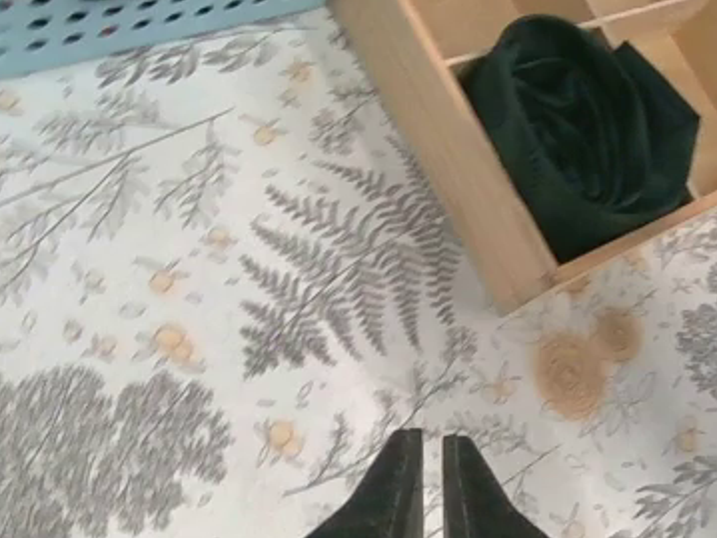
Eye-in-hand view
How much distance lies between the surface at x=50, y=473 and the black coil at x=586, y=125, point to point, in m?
about 0.295 meters
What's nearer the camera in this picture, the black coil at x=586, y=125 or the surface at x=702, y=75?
the black coil at x=586, y=125
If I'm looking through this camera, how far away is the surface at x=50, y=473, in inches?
about 12.8 inches
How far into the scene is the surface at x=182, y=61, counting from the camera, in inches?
about 16.2 inches
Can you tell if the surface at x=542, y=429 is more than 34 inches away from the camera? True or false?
false
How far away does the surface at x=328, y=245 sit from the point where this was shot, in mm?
about 403 millimeters
